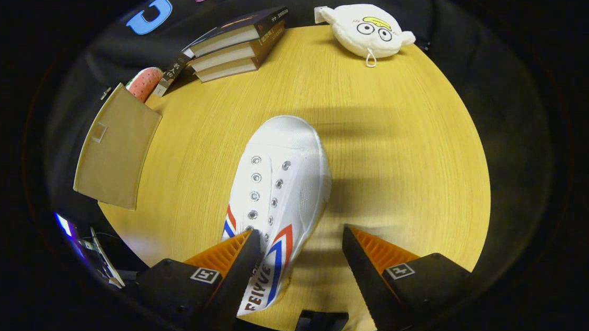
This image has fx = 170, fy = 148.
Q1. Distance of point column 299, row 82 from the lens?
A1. 25.3 cm

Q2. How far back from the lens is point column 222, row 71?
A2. 30.3 cm

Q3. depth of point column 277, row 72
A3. 27.7 cm

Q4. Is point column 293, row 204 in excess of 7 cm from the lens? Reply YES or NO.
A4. YES

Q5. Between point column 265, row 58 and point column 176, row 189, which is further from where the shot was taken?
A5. Point column 265, row 58

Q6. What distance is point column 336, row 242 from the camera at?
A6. 16.2 cm

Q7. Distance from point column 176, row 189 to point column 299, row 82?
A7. 29.1 cm

